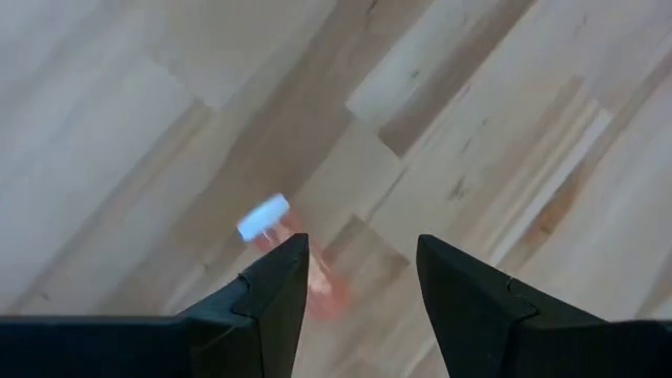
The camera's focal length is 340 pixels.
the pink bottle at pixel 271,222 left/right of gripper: left
